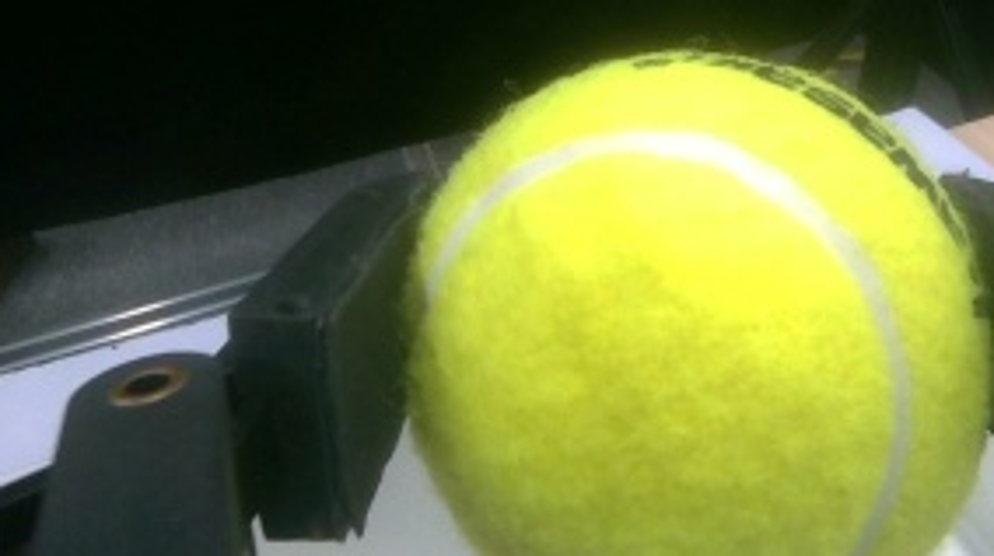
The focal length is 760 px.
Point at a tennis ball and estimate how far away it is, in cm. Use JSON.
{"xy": [701, 358], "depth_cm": 6.4}
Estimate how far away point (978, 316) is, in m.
0.07
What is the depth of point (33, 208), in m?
1.06
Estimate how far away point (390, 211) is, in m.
0.08
